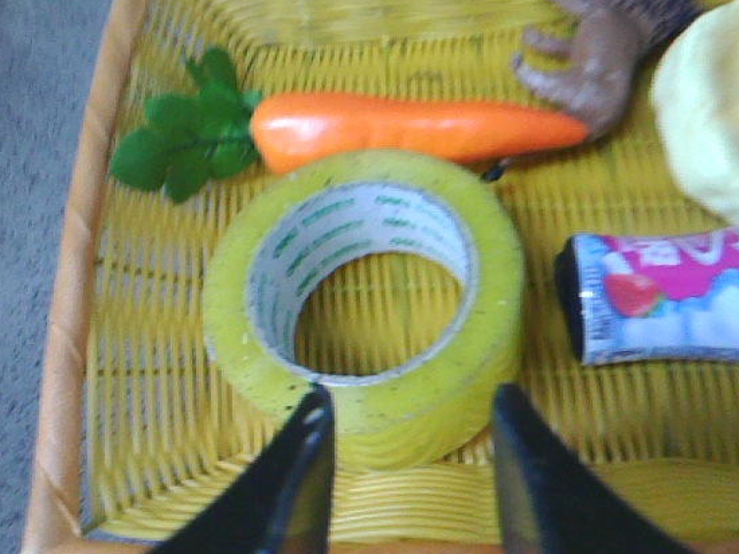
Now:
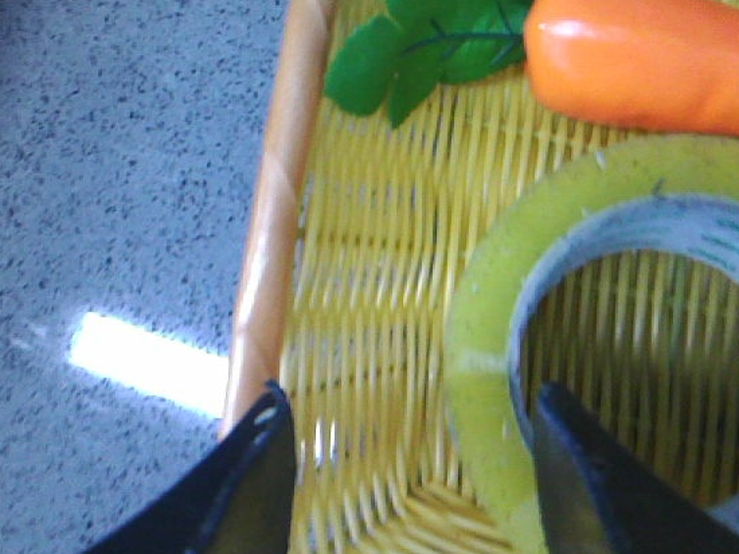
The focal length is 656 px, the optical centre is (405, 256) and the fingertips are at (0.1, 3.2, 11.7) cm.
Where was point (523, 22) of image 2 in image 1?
[249, 126]
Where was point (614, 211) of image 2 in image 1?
[306, 201]
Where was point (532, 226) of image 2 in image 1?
[254, 221]
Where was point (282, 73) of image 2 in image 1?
[78, 162]
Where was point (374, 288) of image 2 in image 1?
[171, 309]
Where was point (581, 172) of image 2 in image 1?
[281, 186]
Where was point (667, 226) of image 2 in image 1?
[358, 219]
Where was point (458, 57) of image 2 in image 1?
[217, 158]
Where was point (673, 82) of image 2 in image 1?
[345, 137]
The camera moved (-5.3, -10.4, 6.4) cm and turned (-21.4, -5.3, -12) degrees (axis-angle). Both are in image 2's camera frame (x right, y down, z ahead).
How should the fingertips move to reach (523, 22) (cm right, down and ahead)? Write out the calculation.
Match in image 1: (249, 126)
Lens distortion: small
With the camera's turn undone = (249, 126) rotated by (21.4, 5.3, 12) degrees = (354, -187)
Parallax in y = -187 - 22 = -209 px
Pixels from centre = -187 - 256 = -443 px
Depth = (focal length * move down - pixels from centre * move ahead) / parallax = (656 * (-10.4) - (-443) * 6.4) / (-209) = (-6822.4 - (-2835.2)) / (-209) = -3987.2 / (-209) = 19.1 cm
Right of the camera = (x - centre x) * depth / focal length = (523 - 405) * 19.1 / 656 = 3.4 cm
Down from the camera = (y - centre y) * depth / focal length = (22 - 256) * 19.1 / 656 = -6.8 cm
From the fingertips = (right, down, depth) - fingertips = (3.4, -6.8, 19.1) - (0.1, 3.2, 11.7) = (3.3, -10.0, 7.4) cm
Between the fingers? no
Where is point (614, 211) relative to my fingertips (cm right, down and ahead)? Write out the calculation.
Match in image 1: (306, 201)
Lens distortion: small
With the camera's turn undone = (306, 201) rotated by (21.4, 5.3, 12) degrees = (403, -79)
Parallax in y = -79 - 211 = -290 px
Pixels from centre = -79 - 256 = -335 px
Depth = (focal length * move down - pixels from centre * move ahead) / parallax = (656 * (-10.4) - (-335) * 6.4) / (-290) = (-6822.4 - (-2144)) / (-290) = -4678.4 / (-290) = 16.1 cm
Right of the camera = (x - centre x) * depth / focal length = (614 - 405) * 16.1 / 656 = 5.1 cm
Down from the camera = (y - centre y) * depth / focal length = (211 - 256) * 16.1 / 656 = -1.1 cm
From the fingertips = (right, down, depth) - fingertips = (5.1, -1.1, 16.1) - (0.1, 3.2, 11.7) = (5.0, -4.3, 4.4) cm
Between the fingers? no
